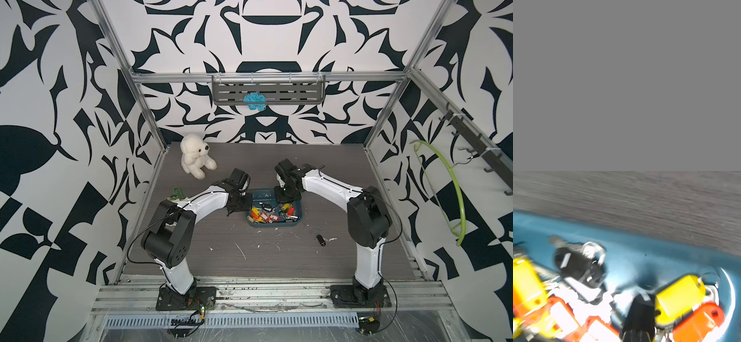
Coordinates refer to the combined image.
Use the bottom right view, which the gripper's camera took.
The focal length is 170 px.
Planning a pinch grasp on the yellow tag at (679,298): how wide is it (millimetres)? Probably around 25 millimetres.
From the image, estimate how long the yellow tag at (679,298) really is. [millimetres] It measures roughly 41 millimetres.
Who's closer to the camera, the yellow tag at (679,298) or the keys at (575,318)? The yellow tag, I think.
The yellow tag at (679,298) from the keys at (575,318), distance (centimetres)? Approximately 10 centimetres.
